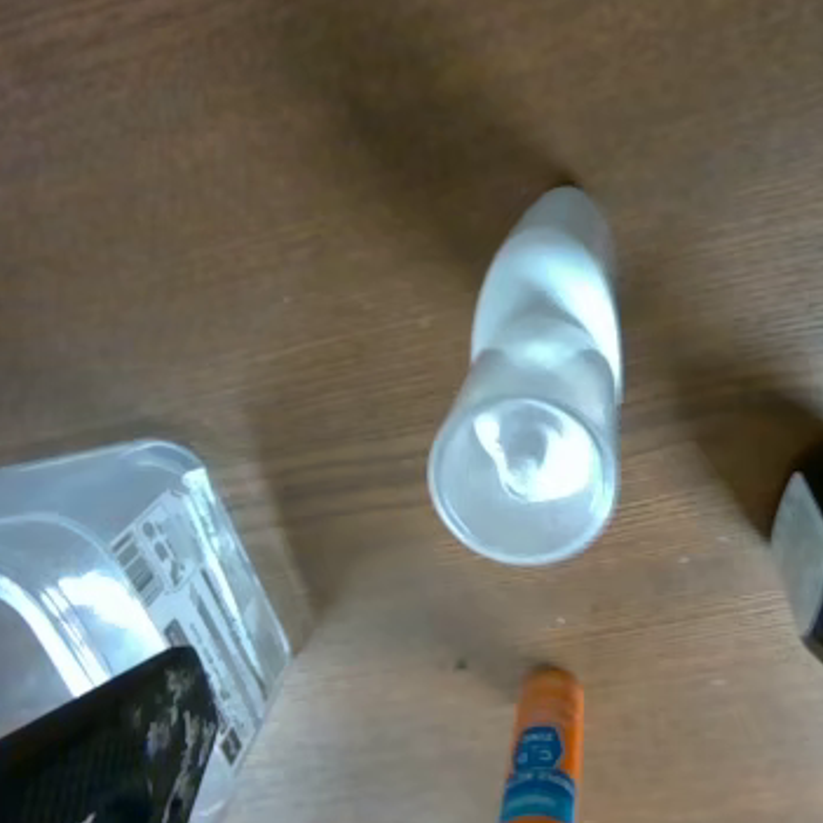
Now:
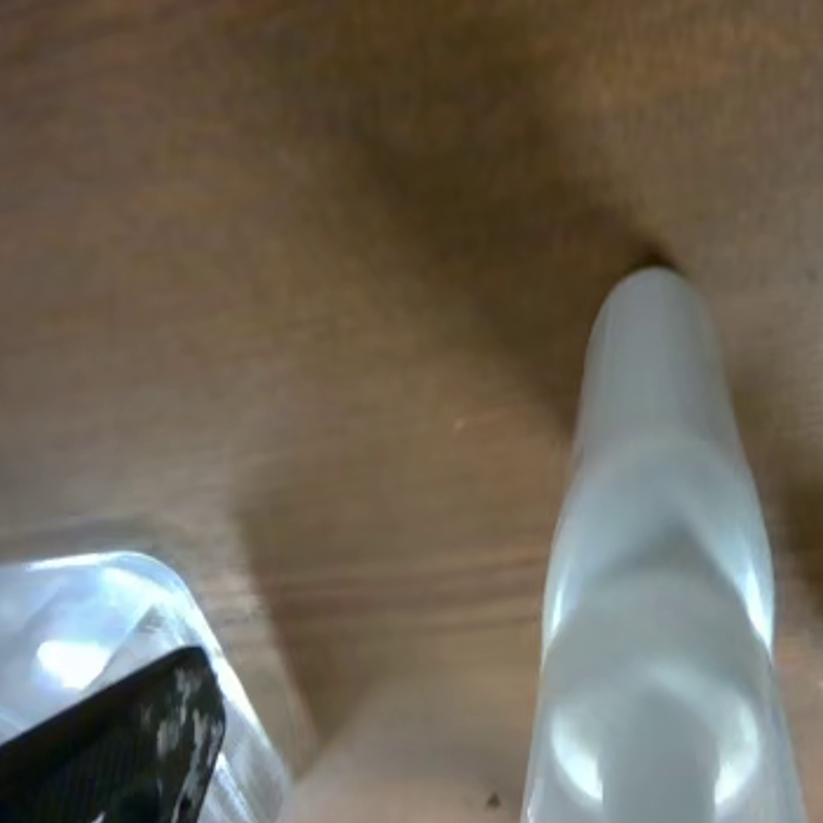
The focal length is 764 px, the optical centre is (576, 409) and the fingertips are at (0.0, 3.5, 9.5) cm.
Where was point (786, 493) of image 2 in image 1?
[676, 370]
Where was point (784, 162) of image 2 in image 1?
[654, 107]
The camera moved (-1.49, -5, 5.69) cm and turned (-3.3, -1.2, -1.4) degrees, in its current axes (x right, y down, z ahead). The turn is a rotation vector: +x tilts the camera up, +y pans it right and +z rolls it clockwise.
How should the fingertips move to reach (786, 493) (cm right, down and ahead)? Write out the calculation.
Same point in image 1: (676, 370)
Lens distortion: small
Corrected for the turn = (676, 370) rotated by (3.3, 1.2, 1.4) degrees = (694, 328)
Parallax in y = 328 - 493 = -165 px
Pixels from centre = 328 - 409 = -81 px
Depth = (focal length * move down - pixels from centre * move ahead) / parallax = (764 * (-5) - (-81) * 5.69) / (-165) = (-3820 - (-460.89)) / (-165) = -3359.11 / (-165) = 20.4 cm
Right of the camera = (x - centre x) * depth / focal length = (786 - 576) * 20.4 / 764 = 5.6 cm
Down from the camera = (y - centre y) * depth / focal length = (493 - 409) * 20.4 / 764 = 2.2 cm
From the fingertips = (right, down, depth) - fingertips = (5.6, 2.2, 20.4) - (0.0, 3.5, 9.5) = (5.6, -1.3, 10.9) cm
Between the fingers? no
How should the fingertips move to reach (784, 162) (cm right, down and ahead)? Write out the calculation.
Same point in image 1: (654, 107)
Lens distortion: small
Corrected for the turn = (654, 107) rotated by (3.3, 1.2, 1.4) degrees = (680, 56)
Parallax in y = 56 - 162 = -106 px
Pixels from centre = 56 - 409 = -353 px
Depth = (focal length * move down - pixels from centre * move ahead) / parallax = (764 * (-5) - (-353) * 5.69) / (-106) = (-3820 - (-2008.57)) / (-106) = -1811.43 / (-106) = 17.1 cm
Right of the camera = (x - centre x) * depth / focal length = (784 - 576) * 17.1 / 764 = 4.7 cm
Down from the camera = (y - centre y) * depth / focal length = (162 - 409) * 17.1 / 764 = -5.5 cm
From the fingertips = (right, down, depth) - fingertips = (4.7, -5.5, 17.1) - (0.0, 3.5, 9.5) = (4.7, -9.0, 7.6) cm
Between the fingers? no
